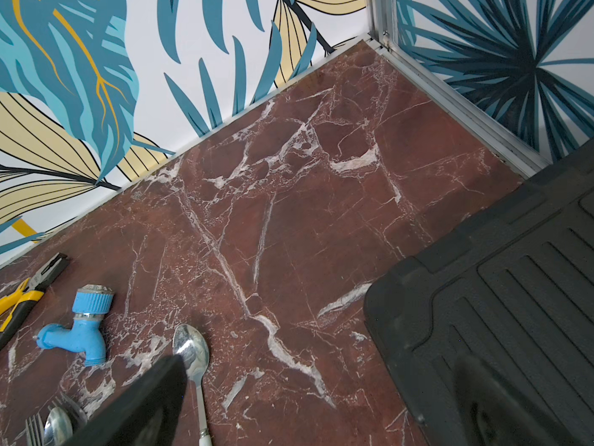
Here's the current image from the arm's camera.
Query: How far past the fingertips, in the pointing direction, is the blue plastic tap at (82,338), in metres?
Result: 0.167 metres
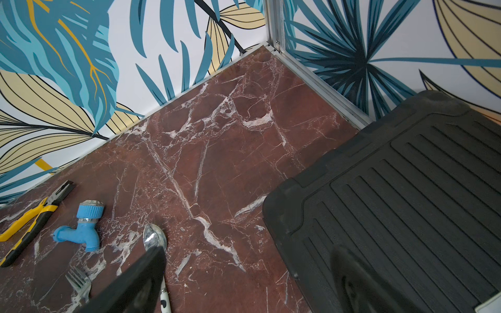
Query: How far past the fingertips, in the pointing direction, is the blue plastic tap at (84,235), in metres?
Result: 0.157 metres
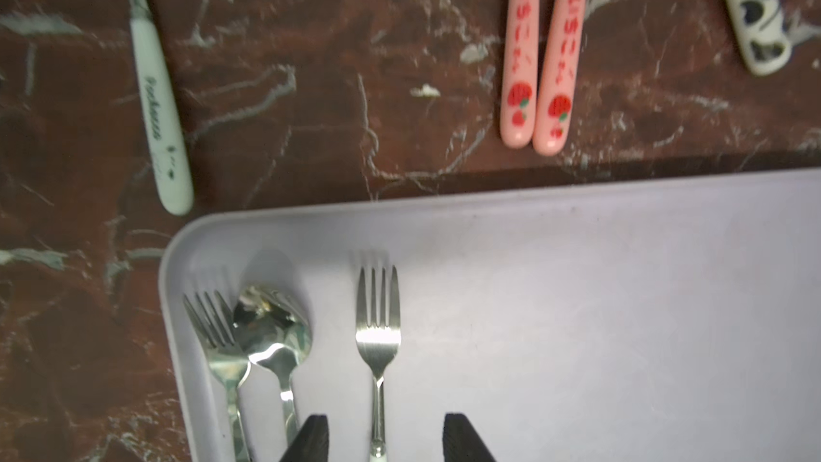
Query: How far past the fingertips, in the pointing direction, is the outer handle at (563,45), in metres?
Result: 0.102 metres
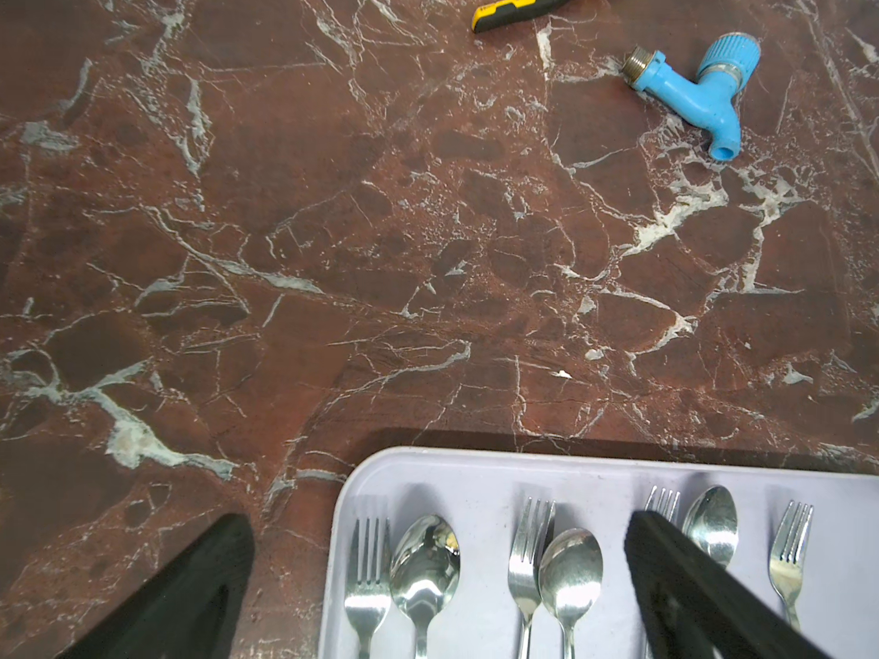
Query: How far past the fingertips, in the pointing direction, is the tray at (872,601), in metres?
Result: 0.082 metres
